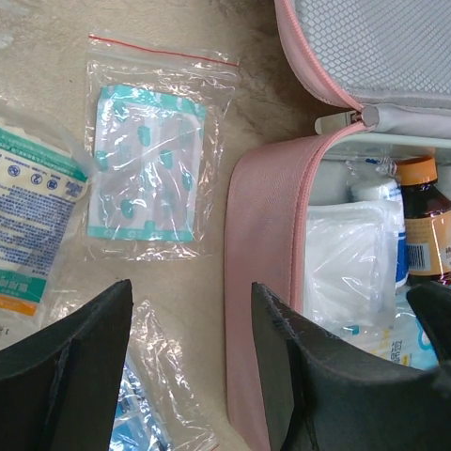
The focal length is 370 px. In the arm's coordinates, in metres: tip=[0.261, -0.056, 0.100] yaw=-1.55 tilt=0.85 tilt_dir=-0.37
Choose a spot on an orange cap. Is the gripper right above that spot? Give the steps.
Orange cap: pixel (416, 171)
Going straight down, the gripper lands at: (139, 257)
Error right in the image ~ 0.197 m
Error up in the image ~ 0.058 m
Image right, in the arm's axes = (cos(yaw), sin(yaw)) = (cos(-1.55), sin(-1.55)) = (0.021, -1.000)
Image up, in the arm's axes = (-sin(yaw), cos(yaw)) = (1.000, 0.021)
Move = error right * image right + error up * image up = 0.197 * (0.021, -1.000) + 0.058 * (1.000, 0.021) = (0.062, -0.196) m
Goal = tip + move = (0.261, -0.056) + (0.062, -0.196) = (0.323, -0.252) m
Length of the move = sqrt(0.062**2 + (-0.196)**2) = 0.206 m
Lined up (within 0.02 m)? 0.206 >= 0.02, so no
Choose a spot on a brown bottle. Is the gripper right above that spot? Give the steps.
Brown bottle: pixel (428, 210)
Going straight down, the gripper lands at: (139, 257)
Error right in the image ~ 0.203 m
Error up in the image ~ 0.029 m
Image right, in the arm's axes = (cos(yaw), sin(yaw)) = (cos(-1.55), sin(-1.55)) = (0.021, -1.000)
Image up, in the arm's axes = (-sin(yaw), cos(yaw)) = (1.000, 0.021)
Move = error right * image right + error up * image up = 0.203 * (0.021, -1.000) + 0.029 * (1.000, 0.021) = (0.033, -0.202) m
Goal = tip + move = (0.261, -0.056) + (0.033, -0.202) = (0.294, -0.258) m
Length of the move = sqrt(0.033**2 + (-0.202)**2) = 0.205 m
Lined up (within 0.02 m)? 0.205 >= 0.02, so no
